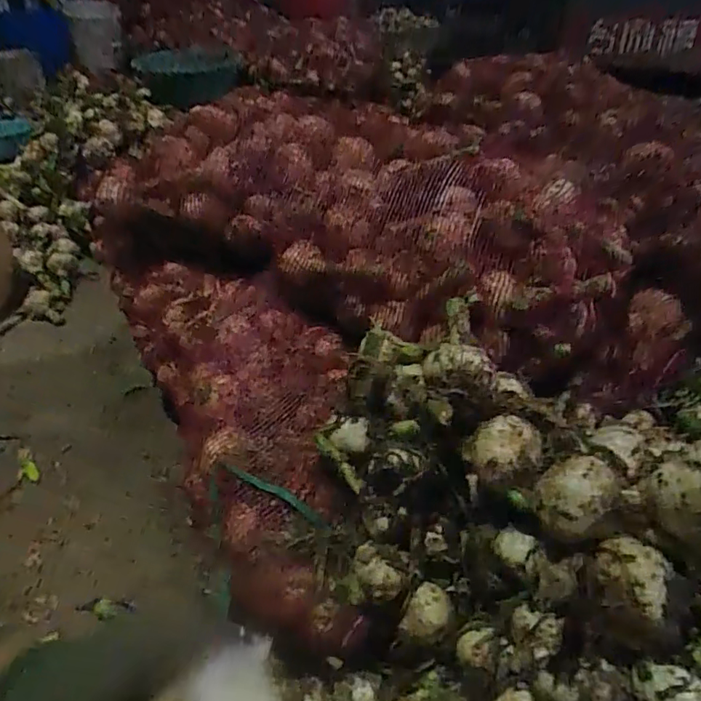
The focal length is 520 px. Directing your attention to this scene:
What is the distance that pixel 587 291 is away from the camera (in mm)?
543

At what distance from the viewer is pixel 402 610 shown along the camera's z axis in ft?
1.48

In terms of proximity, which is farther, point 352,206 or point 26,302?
point 26,302

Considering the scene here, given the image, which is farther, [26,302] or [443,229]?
[26,302]

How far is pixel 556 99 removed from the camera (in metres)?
0.95

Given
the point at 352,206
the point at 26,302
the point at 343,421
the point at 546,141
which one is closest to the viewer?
the point at 343,421

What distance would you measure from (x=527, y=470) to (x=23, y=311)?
3.676 feet

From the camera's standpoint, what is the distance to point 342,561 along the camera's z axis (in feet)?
1.58

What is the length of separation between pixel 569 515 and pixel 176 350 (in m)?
0.56

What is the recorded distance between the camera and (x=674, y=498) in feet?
0.93

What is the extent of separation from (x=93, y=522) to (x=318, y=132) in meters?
0.58

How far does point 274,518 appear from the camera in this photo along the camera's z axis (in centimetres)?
49.7

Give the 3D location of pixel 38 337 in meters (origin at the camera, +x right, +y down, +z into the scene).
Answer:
(-0.656, -0.028, 1.095)

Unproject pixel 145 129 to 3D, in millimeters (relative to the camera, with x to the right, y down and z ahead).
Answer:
(-567, -611, 1445)

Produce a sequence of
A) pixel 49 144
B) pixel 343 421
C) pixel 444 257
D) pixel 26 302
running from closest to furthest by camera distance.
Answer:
1. pixel 343 421
2. pixel 444 257
3. pixel 26 302
4. pixel 49 144

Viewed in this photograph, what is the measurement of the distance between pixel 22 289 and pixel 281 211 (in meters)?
0.82

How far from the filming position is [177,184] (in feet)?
2.42

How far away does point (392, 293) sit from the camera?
58.1cm

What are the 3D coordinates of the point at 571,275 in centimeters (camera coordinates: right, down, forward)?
(22.6, -7.7, 53.5)

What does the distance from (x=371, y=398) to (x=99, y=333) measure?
833 millimetres

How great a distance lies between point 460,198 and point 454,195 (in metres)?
0.01

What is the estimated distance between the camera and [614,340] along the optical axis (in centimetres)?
67.9

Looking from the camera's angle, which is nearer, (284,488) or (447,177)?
(284,488)
